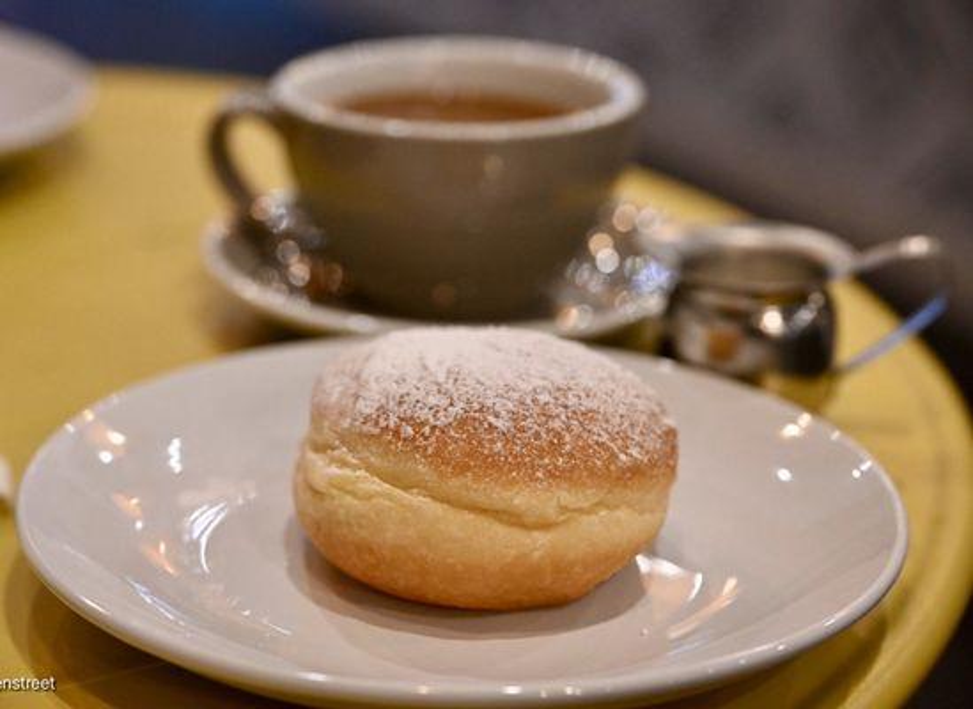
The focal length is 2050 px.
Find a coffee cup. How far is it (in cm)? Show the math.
Position in the image: (447, 162)
Edge pixels: (210, 151), (621, 169)
Apparent size = √((621 - 210)² + (169 - 151)²) = 411 px
Real size ≈ 12.8 cm
Distance from the camera = focal length × real size / apparent size = 2050 × 12.8 / 411 = 63.8 cm
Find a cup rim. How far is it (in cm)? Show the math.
Position in the image: (468, 46)
Edge pixels: (270, 85), (646, 89)
Apparent size = √((646 - 270)² + (89 - 85)²) = 376 px
Real size ≈ 12.0 cm
Distance from the camera = focal length × real size / apparent size = 2050 × 12.0 / 376 = 65.4 cm
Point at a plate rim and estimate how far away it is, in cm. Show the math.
Position in the image: (456, 692)
Edge pixels: (31, 564), (867, 607)
Apparent size = √((867 - 31)² + (607 - 564)²) = 837 px
Real size ≈ 17.6 cm
Distance from the camera = focal length × real size / apparent size = 2050 × 17.6 / 837 = 43.1 cm
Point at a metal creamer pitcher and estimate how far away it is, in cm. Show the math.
Position in the image: (778, 298)
Edge pixels: (669, 309), (941, 284)
Apparent size = √((941 - 669)² + (309 - 284)²) = 273 px
Real size ≈ 7.9 cm
Distance from the camera = focal length × real size / apparent size = 2050 × 7.9 / 273 = 59.3 cm
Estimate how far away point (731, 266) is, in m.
0.645
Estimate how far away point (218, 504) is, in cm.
50.5
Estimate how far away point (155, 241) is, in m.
0.700
